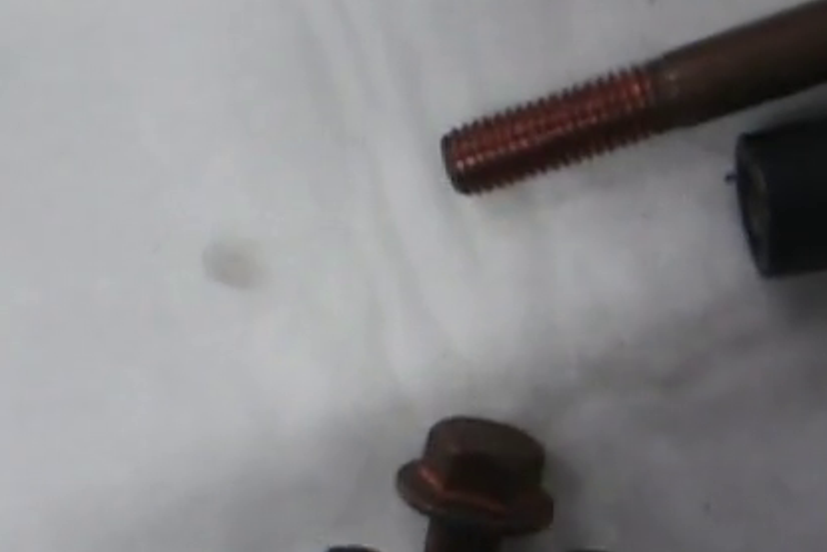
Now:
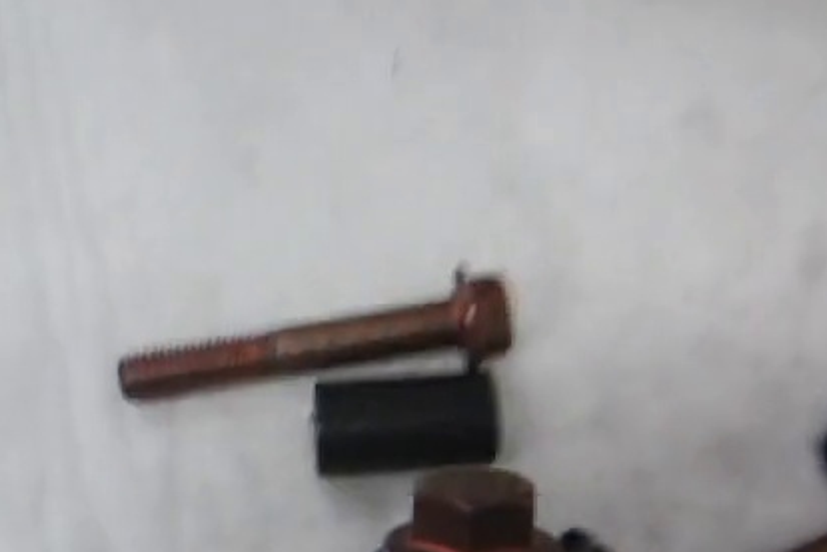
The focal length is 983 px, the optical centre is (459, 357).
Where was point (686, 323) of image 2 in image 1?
out of view
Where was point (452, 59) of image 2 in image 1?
out of view
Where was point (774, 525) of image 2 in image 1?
out of view
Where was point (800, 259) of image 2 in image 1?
out of view
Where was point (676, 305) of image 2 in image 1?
out of view
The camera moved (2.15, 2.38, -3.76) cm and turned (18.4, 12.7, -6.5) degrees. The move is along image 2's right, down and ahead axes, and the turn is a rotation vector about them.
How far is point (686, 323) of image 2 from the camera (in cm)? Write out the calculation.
Match in image 1: out of view, so can't triangulate
Depth ≈ 17.0 cm
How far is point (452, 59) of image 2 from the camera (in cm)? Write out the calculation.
Match in image 1: out of view, so can't triangulate
Depth ≈ 17.2 cm
